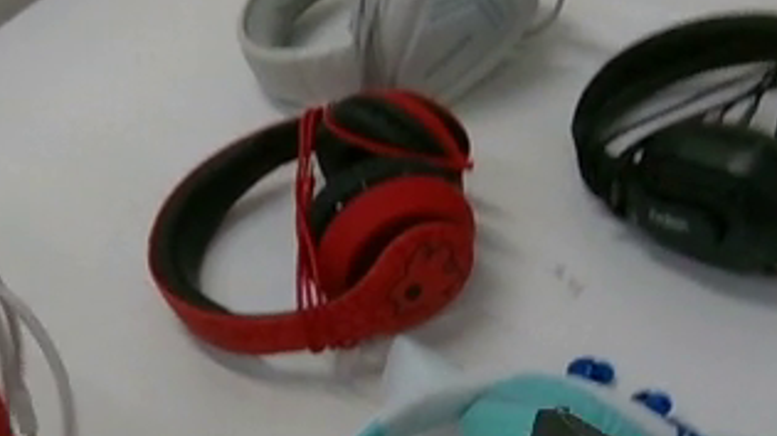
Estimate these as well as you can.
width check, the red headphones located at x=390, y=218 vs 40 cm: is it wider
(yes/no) No
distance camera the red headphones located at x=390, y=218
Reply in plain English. The red headphones located at x=390, y=218 is at a depth of 463 mm.
